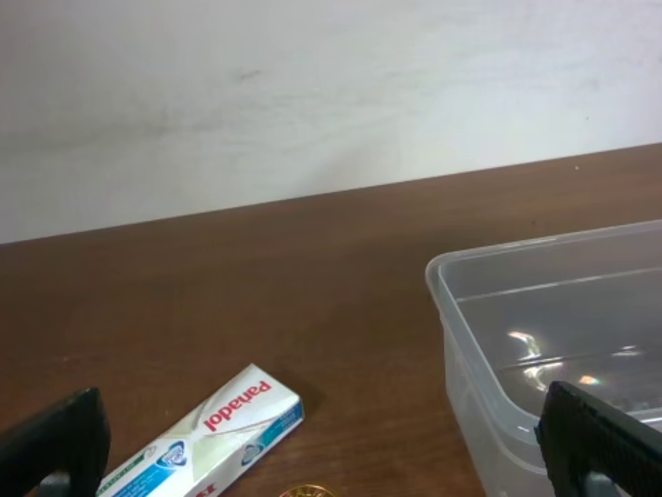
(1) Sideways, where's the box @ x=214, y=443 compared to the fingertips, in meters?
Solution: 0.066 left
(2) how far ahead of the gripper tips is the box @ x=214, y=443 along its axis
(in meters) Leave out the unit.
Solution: 0.111
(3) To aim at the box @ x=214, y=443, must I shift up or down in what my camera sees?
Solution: down
